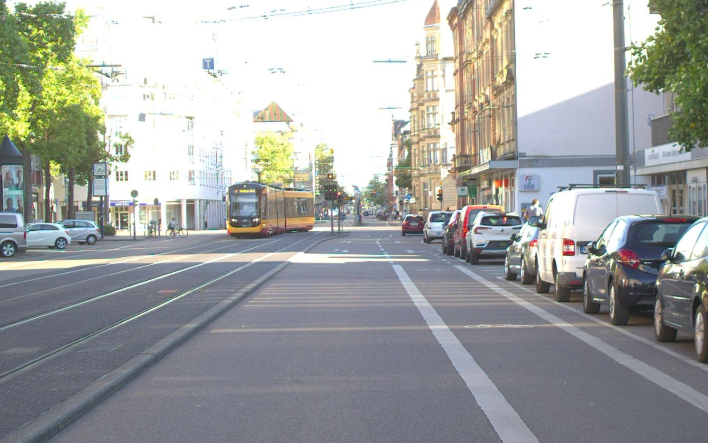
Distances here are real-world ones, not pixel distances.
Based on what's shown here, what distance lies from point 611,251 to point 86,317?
7.72 metres

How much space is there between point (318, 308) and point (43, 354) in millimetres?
8037

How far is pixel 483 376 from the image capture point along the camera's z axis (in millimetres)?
14517

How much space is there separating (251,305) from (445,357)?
367 inches

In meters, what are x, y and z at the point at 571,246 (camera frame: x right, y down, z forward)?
(3.70, 0.41, 25.86)

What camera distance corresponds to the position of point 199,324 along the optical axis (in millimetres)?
19965

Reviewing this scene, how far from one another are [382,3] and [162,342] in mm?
27344

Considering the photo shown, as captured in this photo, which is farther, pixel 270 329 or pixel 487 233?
pixel 487 233

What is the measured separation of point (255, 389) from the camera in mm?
13670

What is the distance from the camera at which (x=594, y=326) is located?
66.1ft

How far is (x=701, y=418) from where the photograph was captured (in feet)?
37.5

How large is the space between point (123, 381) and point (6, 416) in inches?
87.1

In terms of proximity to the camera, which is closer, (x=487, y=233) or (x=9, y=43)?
(x=487, y=233)

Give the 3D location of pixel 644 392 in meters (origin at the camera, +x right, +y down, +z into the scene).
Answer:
(2.51, 1.47, 13.13)

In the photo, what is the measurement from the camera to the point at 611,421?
11.3 meters

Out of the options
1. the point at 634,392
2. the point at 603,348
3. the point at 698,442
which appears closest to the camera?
the point at 698,442

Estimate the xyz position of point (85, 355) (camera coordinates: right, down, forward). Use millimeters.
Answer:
(-2912, 1443, 16578)

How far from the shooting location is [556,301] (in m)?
25.7

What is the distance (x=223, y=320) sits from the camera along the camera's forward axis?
828 inches

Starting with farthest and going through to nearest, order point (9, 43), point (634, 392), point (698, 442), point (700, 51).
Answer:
point (9, 43), point (700, 51), point (634, 392), point (698, 442)

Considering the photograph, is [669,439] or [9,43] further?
[9,43]

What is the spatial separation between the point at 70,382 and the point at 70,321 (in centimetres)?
778

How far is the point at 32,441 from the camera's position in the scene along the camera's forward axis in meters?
10.3
